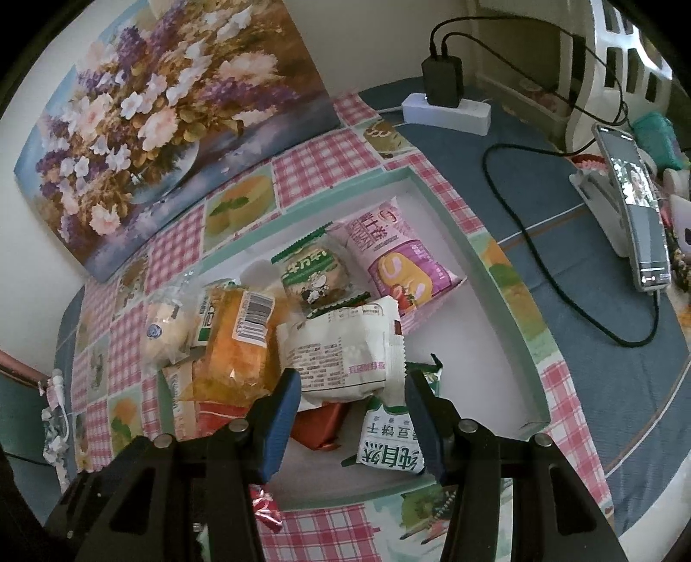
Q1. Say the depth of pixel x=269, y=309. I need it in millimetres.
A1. About 182 millimetres

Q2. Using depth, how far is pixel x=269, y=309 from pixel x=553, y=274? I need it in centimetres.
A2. About 22.4 centimetres

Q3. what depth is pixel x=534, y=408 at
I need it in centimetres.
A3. About 12.9 centimetres

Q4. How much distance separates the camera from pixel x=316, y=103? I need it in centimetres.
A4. About 29.2 centimetres

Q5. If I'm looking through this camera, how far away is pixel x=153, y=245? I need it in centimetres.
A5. About 35.4 centimetres

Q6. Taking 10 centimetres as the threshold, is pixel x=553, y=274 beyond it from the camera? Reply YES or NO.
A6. YES

